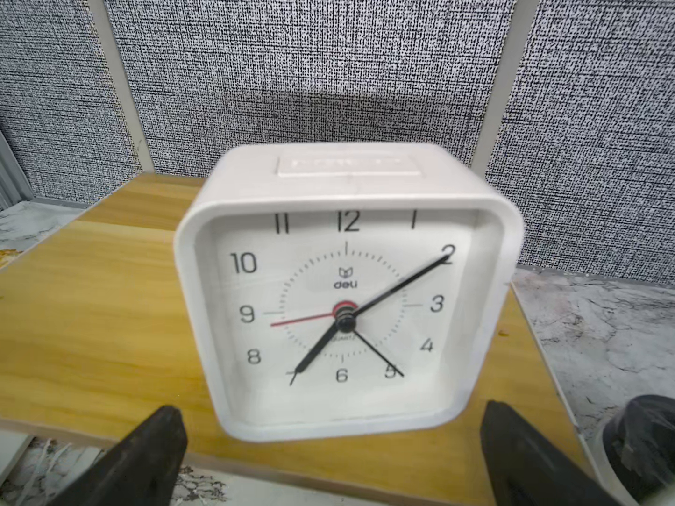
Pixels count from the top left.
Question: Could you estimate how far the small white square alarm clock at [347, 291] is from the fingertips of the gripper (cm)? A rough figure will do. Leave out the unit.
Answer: 4

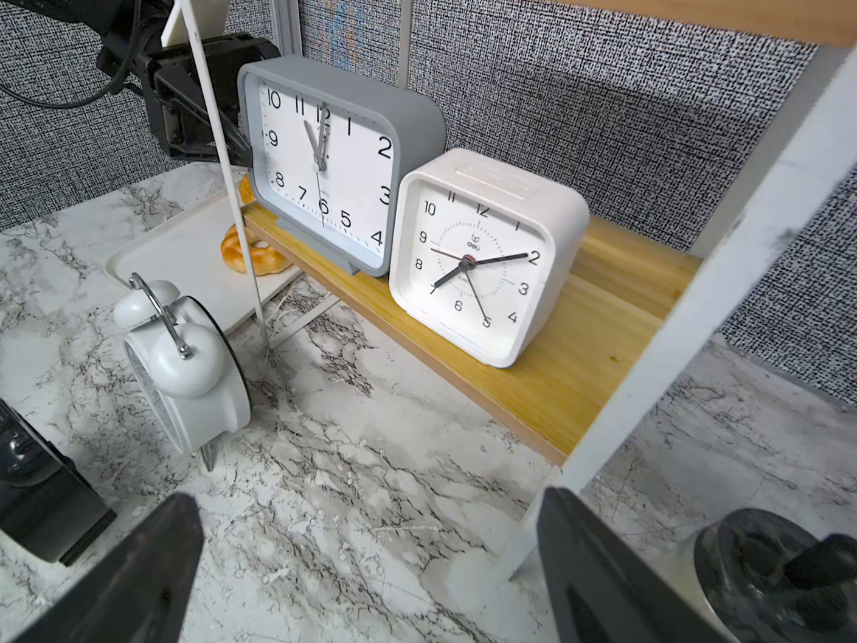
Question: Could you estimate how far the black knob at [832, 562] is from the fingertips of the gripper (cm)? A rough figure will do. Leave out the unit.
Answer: 23

